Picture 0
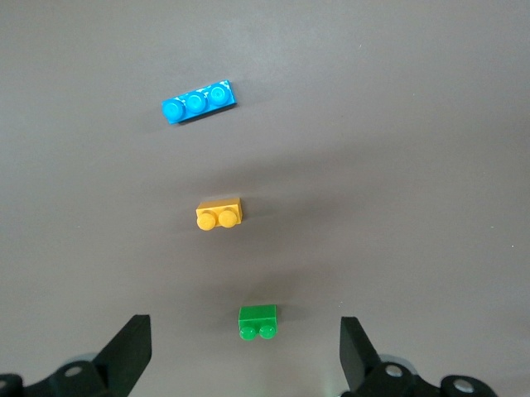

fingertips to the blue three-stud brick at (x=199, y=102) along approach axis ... 26.7 cm
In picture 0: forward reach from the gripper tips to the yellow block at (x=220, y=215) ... 30.2 cm
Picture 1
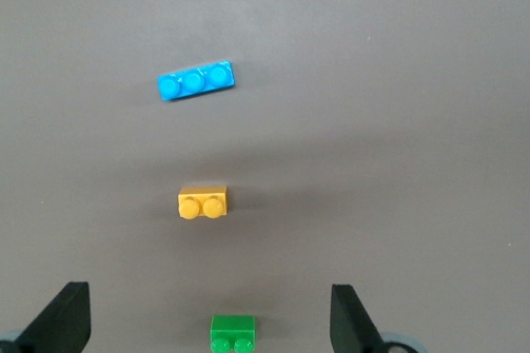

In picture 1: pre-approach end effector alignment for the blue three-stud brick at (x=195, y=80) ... left 4.3 cm and up 10.3 cm
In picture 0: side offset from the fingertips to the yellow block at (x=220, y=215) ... left 5.9 cm
